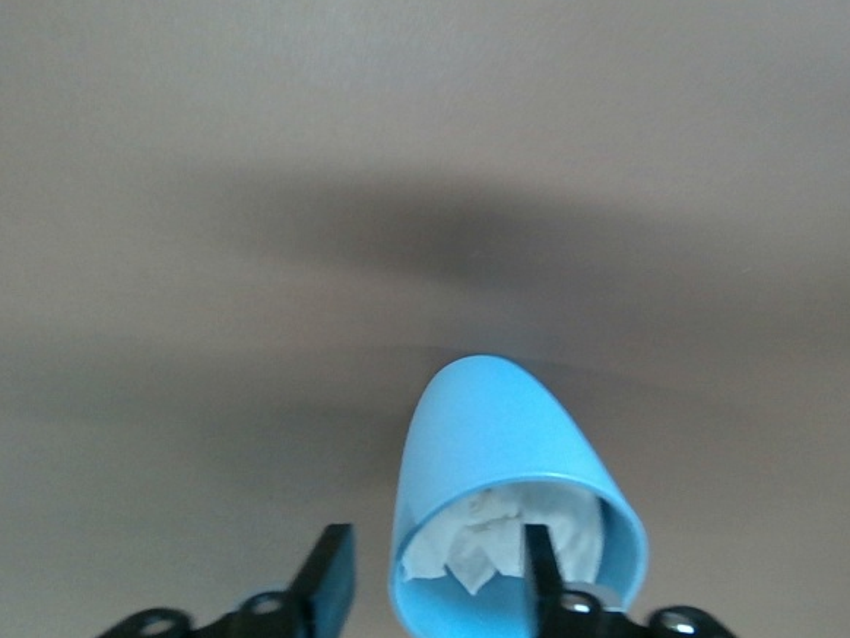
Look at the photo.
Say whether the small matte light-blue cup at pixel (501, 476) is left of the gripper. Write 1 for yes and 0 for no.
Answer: 0
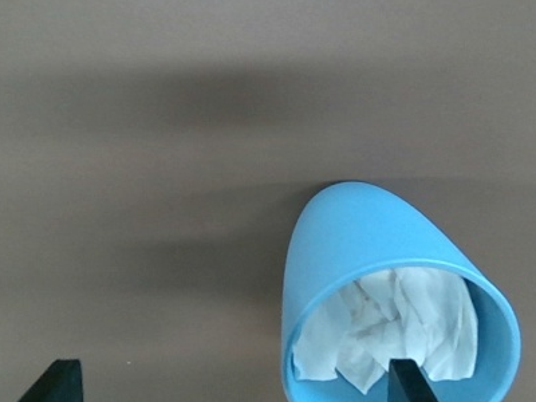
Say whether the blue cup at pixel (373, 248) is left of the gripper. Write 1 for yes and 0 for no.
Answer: 0
